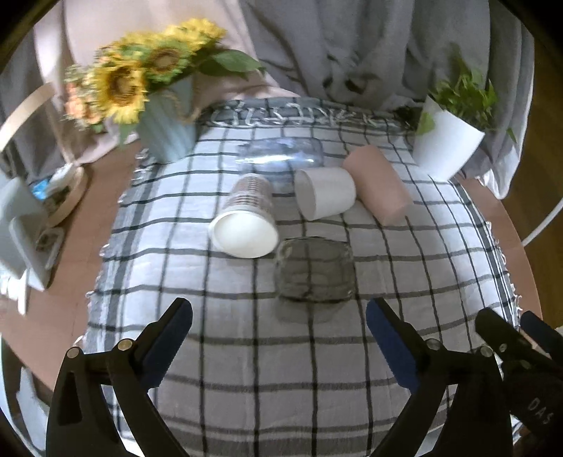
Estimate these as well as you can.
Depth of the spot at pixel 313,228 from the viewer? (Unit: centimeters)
28.6 centimeters
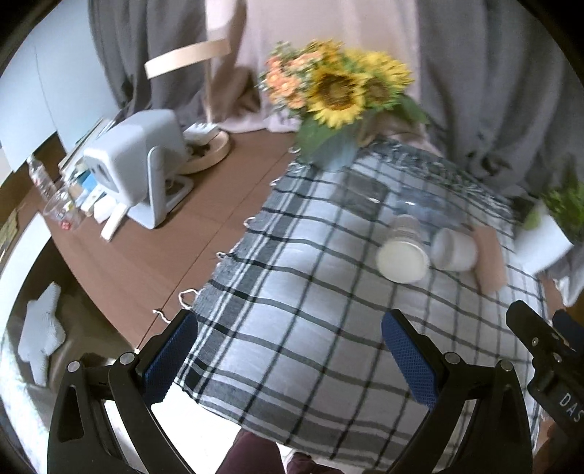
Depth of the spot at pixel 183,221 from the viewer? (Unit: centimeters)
38.1 centimeters
